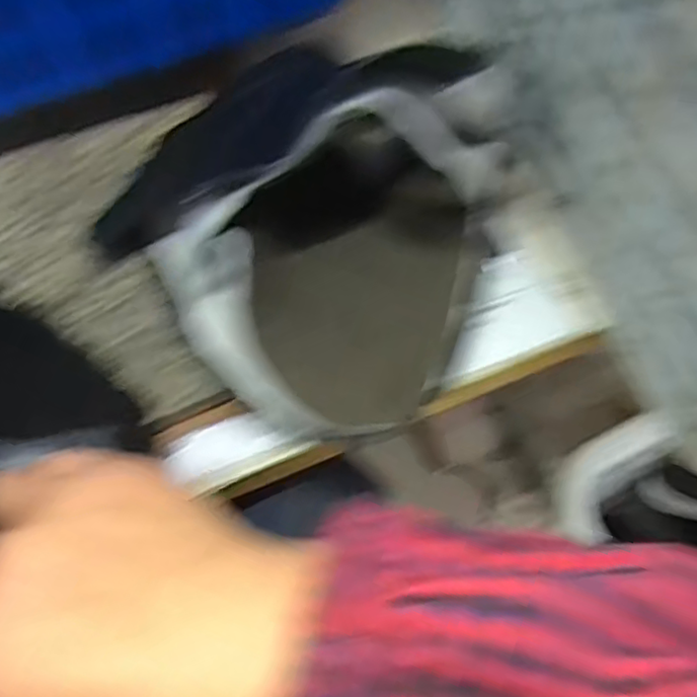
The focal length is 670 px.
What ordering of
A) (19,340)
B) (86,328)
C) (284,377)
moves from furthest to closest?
1. (86,328)
2. (284,377)
3. (19,340)

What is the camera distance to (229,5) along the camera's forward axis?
471 millimetres

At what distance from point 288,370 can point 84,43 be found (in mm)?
259

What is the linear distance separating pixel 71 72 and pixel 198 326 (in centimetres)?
19.7

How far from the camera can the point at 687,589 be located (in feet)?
0.640

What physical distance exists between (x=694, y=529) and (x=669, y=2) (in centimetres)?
76.7

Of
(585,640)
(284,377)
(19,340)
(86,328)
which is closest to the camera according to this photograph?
(585,640)

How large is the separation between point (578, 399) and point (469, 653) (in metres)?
1.148

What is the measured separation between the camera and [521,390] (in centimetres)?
124.2

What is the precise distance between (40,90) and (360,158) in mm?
232

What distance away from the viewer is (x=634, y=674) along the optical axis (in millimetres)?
165

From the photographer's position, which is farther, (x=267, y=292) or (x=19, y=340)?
(x=267, y=292)

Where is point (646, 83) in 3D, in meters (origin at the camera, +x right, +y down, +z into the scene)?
(0.139, -0.123, 0.311)

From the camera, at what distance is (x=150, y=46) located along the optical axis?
46.3cm

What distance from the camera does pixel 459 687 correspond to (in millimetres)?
159

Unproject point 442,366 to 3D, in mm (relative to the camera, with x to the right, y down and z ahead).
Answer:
(65, 12, 465)

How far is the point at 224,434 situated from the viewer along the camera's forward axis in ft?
1.417

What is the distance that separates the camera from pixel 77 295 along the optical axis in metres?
0.466

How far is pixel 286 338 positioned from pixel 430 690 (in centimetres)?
27.3

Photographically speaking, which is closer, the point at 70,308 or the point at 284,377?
the point at 284,377

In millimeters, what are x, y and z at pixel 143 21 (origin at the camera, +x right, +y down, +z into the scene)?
(-136, -217, 444)

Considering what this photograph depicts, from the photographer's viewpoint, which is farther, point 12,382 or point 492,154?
point 492,154

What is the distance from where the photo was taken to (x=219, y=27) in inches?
18.96
